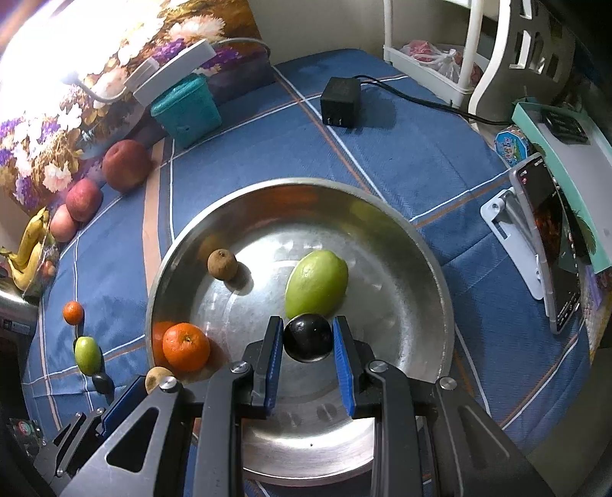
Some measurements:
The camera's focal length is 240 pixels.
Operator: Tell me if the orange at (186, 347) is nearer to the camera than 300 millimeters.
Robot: Yes
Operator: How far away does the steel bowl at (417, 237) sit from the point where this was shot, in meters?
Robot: Approx. 0.150 meters
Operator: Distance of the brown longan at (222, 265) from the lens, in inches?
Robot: Approx. 7.1 inches
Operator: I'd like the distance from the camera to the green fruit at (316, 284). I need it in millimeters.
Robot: Approx. 148 millimeters
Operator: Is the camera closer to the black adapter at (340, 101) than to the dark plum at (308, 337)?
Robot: No
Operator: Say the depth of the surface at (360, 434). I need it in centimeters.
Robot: Approx. 13.3 centimeters
